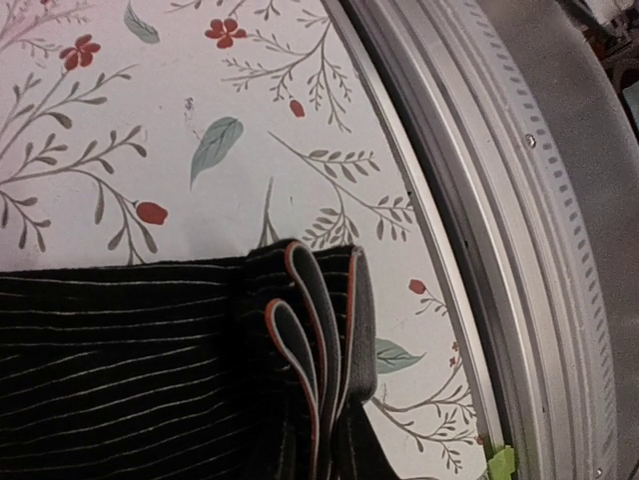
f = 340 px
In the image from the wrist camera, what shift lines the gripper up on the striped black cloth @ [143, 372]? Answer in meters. left by 0.053 metres, up by 0.011 metres
